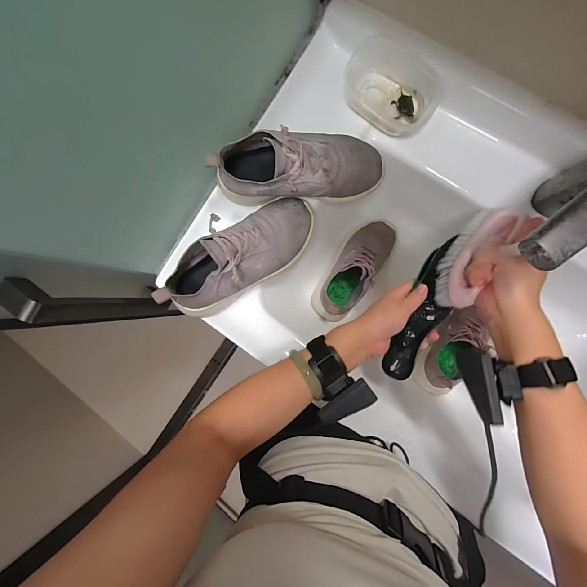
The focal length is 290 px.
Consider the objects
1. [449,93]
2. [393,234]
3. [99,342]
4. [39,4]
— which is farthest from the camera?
[99,342]

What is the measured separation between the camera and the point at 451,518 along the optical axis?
32.2 centimetres

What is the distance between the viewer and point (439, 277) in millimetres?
386

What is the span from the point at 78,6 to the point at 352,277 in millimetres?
489

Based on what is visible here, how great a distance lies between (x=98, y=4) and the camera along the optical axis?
0.320 m

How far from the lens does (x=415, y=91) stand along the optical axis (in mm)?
412

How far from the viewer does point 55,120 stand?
0.303 meters

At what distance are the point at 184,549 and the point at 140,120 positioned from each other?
1.538 ft

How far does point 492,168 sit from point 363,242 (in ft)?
0.676

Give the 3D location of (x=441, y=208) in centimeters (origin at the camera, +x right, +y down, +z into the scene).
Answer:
(24.8, -14.2, 48.5)

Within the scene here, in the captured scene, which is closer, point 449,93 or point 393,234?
point 449,93

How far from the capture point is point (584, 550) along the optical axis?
8.58 inches

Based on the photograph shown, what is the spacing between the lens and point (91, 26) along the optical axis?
0.319m

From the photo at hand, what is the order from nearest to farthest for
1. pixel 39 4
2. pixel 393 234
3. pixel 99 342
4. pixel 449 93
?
pixel 39 4
pixel 449 93
pixel 393 234
pixel 99 342

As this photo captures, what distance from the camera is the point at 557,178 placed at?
361mm

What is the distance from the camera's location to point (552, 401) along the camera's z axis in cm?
25.3

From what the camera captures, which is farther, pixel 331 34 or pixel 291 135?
pixel 331 34

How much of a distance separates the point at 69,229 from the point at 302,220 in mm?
280

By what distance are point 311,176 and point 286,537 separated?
36.9cm

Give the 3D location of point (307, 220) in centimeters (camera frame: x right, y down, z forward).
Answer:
(1.9, -10.3, 40.4)

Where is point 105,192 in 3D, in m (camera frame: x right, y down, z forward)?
(-0.241, -0.129, 0.369)

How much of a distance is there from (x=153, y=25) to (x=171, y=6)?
0.121ft

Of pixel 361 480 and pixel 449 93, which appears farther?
pixel 449 93
